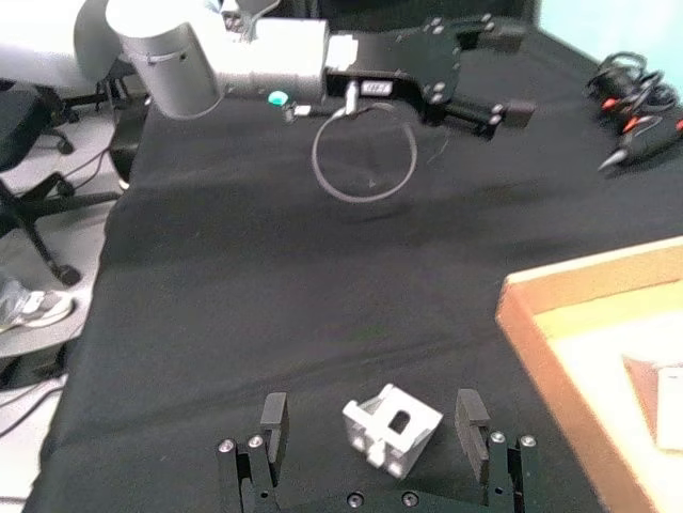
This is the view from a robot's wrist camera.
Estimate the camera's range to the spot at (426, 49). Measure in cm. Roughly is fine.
~30 cm.
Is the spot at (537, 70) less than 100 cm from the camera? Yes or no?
Yes.
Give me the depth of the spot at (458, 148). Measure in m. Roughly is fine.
~0.43 m.
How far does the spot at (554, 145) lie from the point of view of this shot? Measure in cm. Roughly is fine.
~42 cm.
